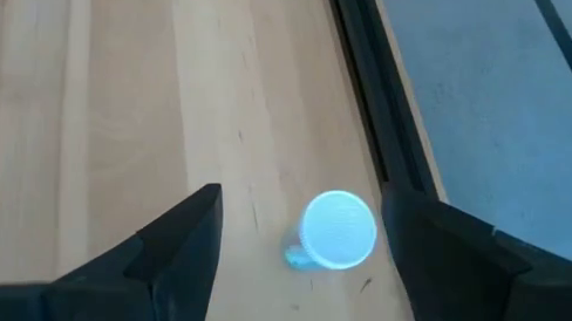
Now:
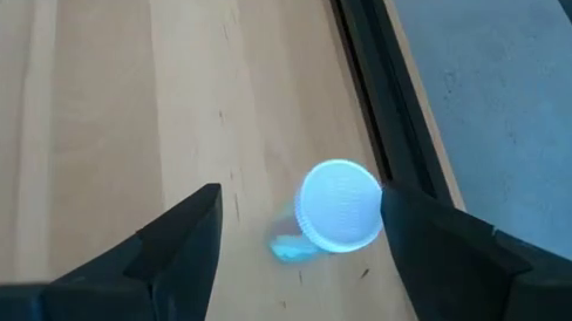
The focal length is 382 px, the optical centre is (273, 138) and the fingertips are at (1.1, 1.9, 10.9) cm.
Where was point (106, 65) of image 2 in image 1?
[136, 87]
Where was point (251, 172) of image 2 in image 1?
[267, 188]
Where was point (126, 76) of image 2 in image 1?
[154, 99]
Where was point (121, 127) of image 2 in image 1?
[151, 146]
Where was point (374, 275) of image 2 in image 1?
[375, 284]
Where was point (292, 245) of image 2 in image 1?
[302, 255]
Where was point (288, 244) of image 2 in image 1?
[299, 253]
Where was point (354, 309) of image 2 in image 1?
[358, 314]
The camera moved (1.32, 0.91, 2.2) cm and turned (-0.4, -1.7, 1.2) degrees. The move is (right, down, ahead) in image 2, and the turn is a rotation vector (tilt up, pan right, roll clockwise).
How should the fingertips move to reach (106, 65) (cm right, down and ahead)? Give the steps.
In image 1: (136, 87)
Lens distortion: small
Without the rotation = (136, 87) rotated by (0.4, 1.7, -1.2) degrees = (147, 88)
Disparity in x = 147 - 106 = 41 px
Pixels from centre = 147 - 273 = -126 px
Depth = (focal length × move right - pixels from centre × move ahead) / disparity = (382 × 1.32 - (-126) × 2.2) / 41 = (504.24 - (-277.2)) / 41 = 781.44 / 41 = 19.1 cm
Right of the camera = (x - centre x) × depth / focal length = (106 - 273) × 19.1 / 382 = -8.4 cm
Down from the camera = (y - centre y) × depth / focal length = (65 - 138) × 19.1 / 382 = -3.7 cm
From the fingertips = (right, down, depth) - fingertips = (-8.4, -3.7, 19.1) - (1.1, 1.9, 10.9) = (-9.5, -5.6, 8.2) cm
Between the fingers? no
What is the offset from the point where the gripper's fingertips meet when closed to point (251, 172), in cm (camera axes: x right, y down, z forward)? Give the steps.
In image 1: (267, 188)
Lens distortion: small
Without the rotation = (267, 188) rotated by (0.4, 1.7, -1.2) degrees = (279, 185)
Disparity in x = 279 - 251 = 28 px
Pixels from centre = 279 - 273 = 6 px
Depth = (focal length × move right - pixels from centre × move ahead) / disparity = (382 × 1.32 - 6 × 2.2) / 28 = (504.24 - 13.2) / 28 = 491.04 / 28 = 17.5 cm
Right of the camera = (x - centre x) × depth / focal length = (251 - 273) × 17.5 / 382 = -1.0 cm
Down from the camera = (y - centre y) × depth / focal length = (172 - 138) × 17.5 / 382 = 1.6 cm
From the fingertips = (right, down, depth) - fingertips = (-1.0, 1.6, 17.5) - (1.1, 1.9, 10.9) = (-2.1, -0.3, 6.6) cm
Between the fingers? no
